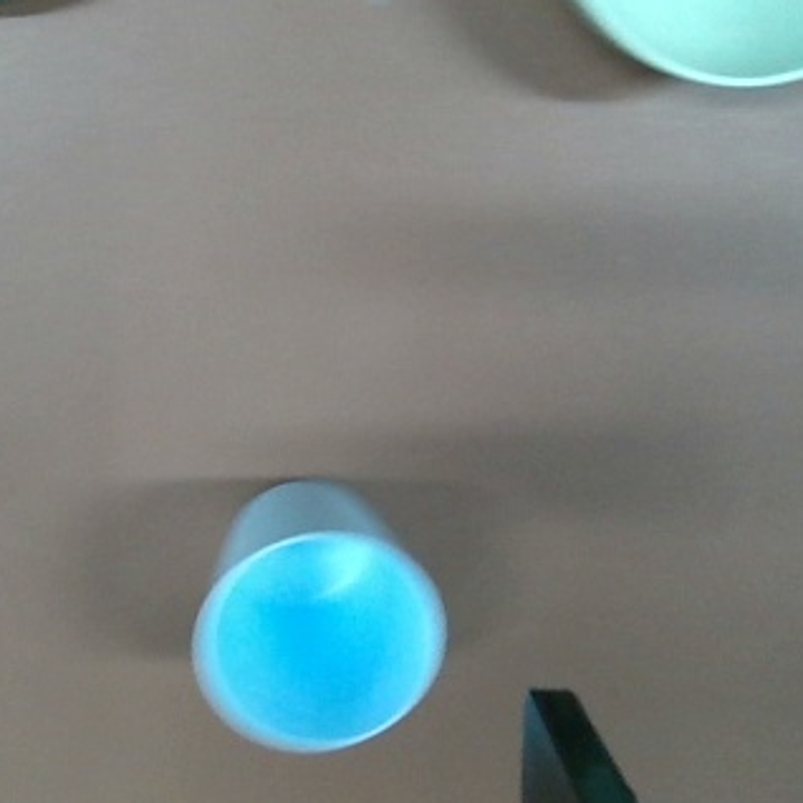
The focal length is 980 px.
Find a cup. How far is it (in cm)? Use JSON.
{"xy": [321, 627], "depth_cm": 38.5}
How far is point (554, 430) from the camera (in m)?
0.393
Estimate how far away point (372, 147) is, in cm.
36.3
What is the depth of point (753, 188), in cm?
37.6
